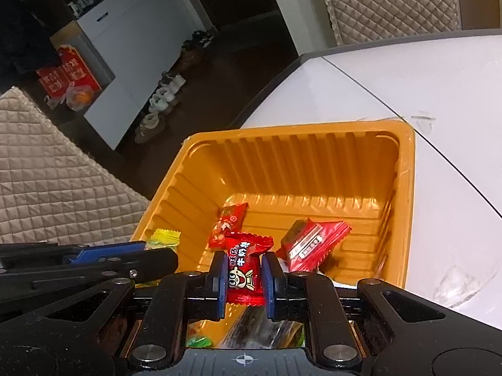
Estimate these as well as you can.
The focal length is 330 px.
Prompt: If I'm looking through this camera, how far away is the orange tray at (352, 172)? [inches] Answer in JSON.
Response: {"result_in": 10.2}

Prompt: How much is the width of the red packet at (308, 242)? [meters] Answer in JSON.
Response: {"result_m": 0.040}

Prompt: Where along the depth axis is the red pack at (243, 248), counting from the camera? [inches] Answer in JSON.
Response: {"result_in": 5.6}

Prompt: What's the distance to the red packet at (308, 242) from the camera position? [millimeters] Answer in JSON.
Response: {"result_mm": 215}

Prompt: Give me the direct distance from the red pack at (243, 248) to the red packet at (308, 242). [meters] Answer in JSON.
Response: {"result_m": 0.085}

